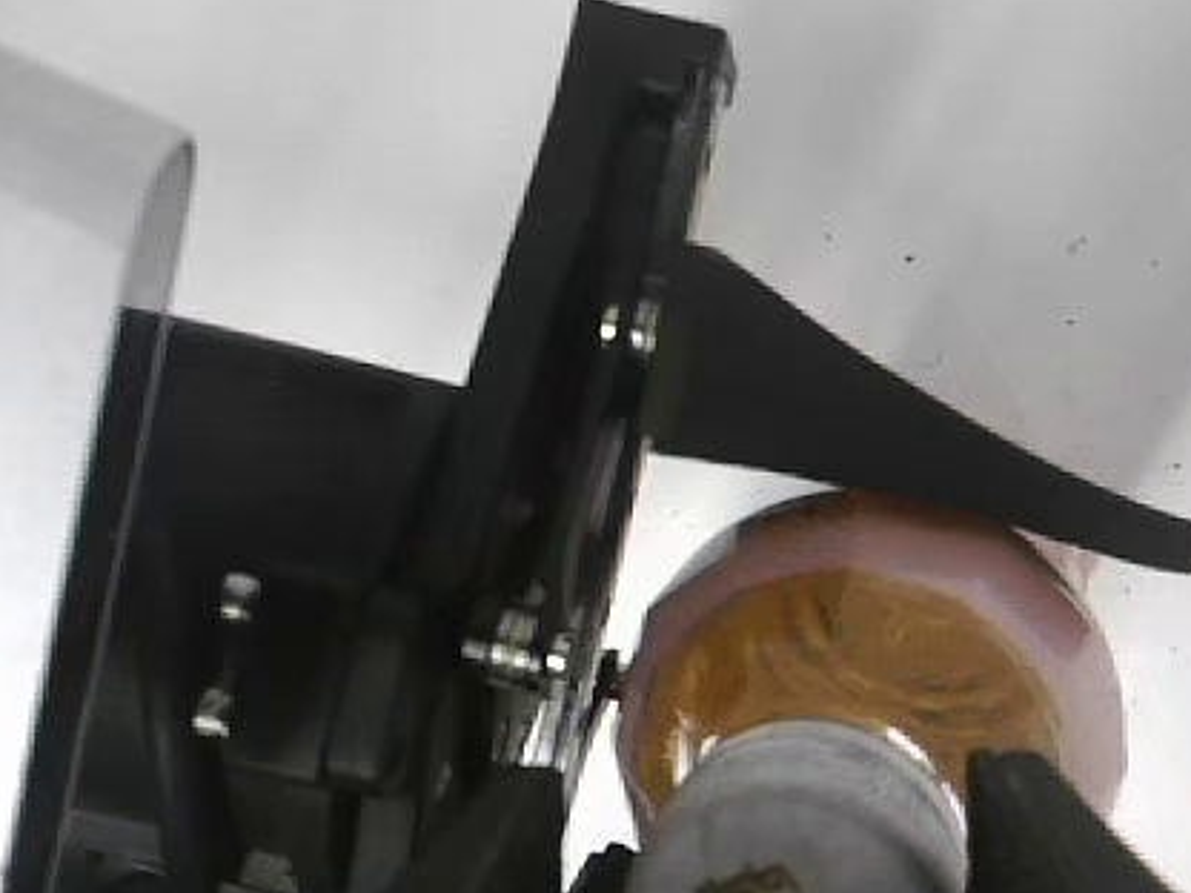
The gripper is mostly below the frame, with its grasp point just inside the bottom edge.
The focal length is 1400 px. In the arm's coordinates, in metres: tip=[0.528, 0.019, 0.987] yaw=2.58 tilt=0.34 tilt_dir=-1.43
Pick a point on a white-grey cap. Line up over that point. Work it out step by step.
White-grey cap: pixel (794, 882)
Spot straight below the gripper: (766, 865)
Error right in the image ≈ 0.004 m
Error up in the image ≈ 0.001 m
Image right, in the arm's axes = (cos(yaw), sin(yaw)) = (cos(2.58), sin(2.58)) = (-0.846, 0.533)
Image up, in the arm's axes = (-sin(yaw), cos(yaw)) = (-0.533, -0.846)
Move = error right · image right + error up · image up = 0.004 · (-0.846, 0.533) + 0.001 · (-0.533, -0.846) = (-0.004, 0.001) m
New position = tip + move = (0.528, 0.019) + (-0.004, 0.001) = (0.524, 0.020) m
Length of the move = √((-0.004)² + 0.001²) = 0.004 m
Already lined up (within 0.02 m)? 0.004 < 0.02, so yes
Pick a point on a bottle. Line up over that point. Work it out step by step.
Bottle: pixel (860, 639)
Spot straight below the gripper: (766, 865)
Error right in the image ≈ 0.003 m
Error up in the image ≈ 0.012 m
Image right, in the arm's axes = (cos(yaw), sin(yaw)) = (cos(2.58), sin(2.58)) = (-0.846, 0.533)
Image up, in the arm's axes = (-sin(yaw), cos(yaw)) = (-0.533, -0.846)
Move = error right · image right + error up · image up = 0.003 · (-0.846, 0.533) + 0.012 · (-0.533, -0.846) = (-0.009, -0.009) m
New position = tip + move = (0.528, 0.019) + (-0.009, -0.009) = (0.519, 0.010) m
Length of the move = √((-0.009)² + (-0.009)²) = 0.013 m
Already lined up (within 0.02 m)? 0.013 < 0.02, so yes
